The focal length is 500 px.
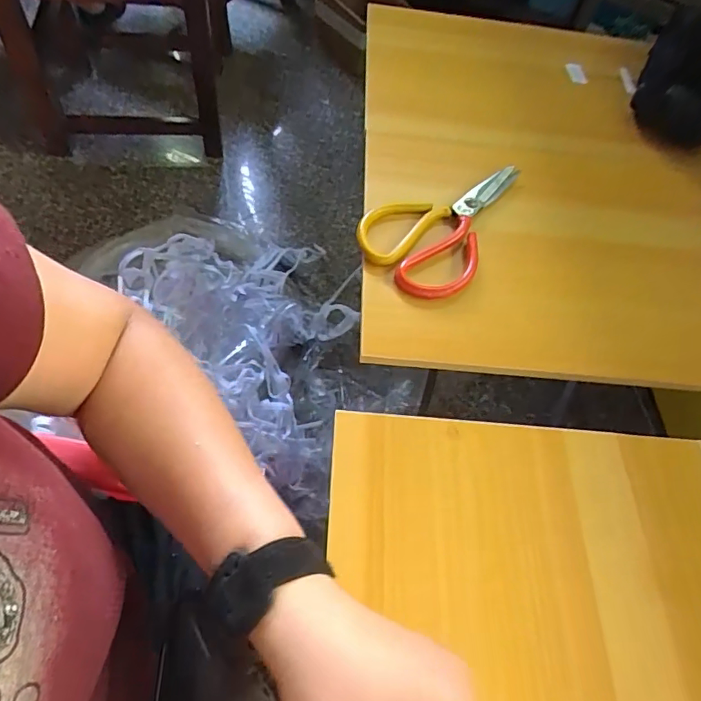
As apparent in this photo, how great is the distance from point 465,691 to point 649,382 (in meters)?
0.32

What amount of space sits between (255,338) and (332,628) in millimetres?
655

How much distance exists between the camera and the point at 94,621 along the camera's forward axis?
0.813 ft

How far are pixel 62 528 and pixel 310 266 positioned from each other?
0.92 metres

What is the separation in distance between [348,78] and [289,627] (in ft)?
4.24

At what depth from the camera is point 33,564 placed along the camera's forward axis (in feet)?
0.69

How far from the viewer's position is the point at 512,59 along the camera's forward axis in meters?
0.64

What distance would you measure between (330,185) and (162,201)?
387 millimetres

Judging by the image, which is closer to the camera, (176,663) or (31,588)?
(31,588)

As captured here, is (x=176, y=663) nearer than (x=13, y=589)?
No

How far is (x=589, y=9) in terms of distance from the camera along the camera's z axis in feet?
3.96

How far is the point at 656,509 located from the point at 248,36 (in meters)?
1.60

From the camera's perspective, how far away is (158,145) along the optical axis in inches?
46.95

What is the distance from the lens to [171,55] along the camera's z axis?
1237 millimetres

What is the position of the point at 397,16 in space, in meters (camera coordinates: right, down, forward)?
(0.063, -0.447, 0.675)

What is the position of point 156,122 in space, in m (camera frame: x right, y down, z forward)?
(-0.447, -0.525, 1.164)

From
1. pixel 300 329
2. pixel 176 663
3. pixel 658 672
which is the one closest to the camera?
pixel 658 672

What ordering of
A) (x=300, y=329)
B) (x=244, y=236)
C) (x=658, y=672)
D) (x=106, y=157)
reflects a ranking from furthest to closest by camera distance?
(x=106, y=157)
(x=244, y=236)
(x=300, y=329)
(x=658, y=672)

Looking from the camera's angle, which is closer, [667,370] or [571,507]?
[571,507]

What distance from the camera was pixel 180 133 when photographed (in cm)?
118.3

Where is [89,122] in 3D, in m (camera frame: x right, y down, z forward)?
(-0.604, -0.528, 1.167)

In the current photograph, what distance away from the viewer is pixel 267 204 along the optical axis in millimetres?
1172

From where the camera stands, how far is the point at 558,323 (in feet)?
1.50
